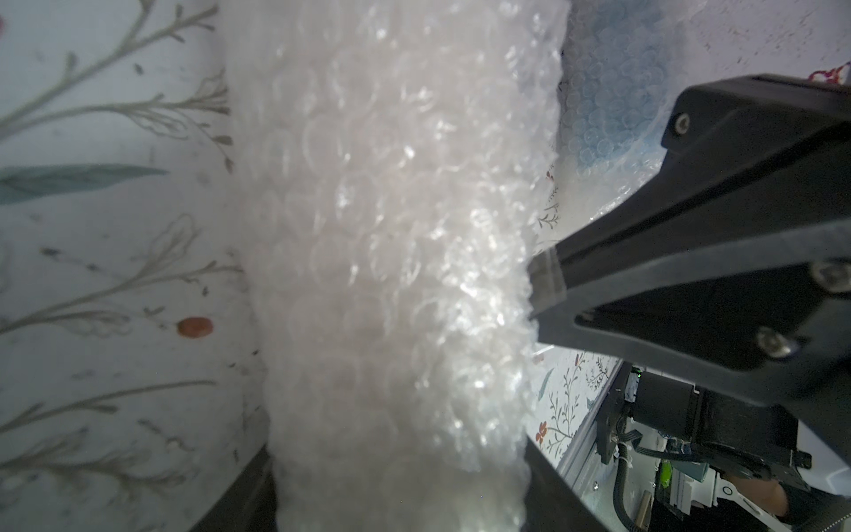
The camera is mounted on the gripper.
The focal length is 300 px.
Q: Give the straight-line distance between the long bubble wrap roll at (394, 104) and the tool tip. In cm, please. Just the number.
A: 8.8
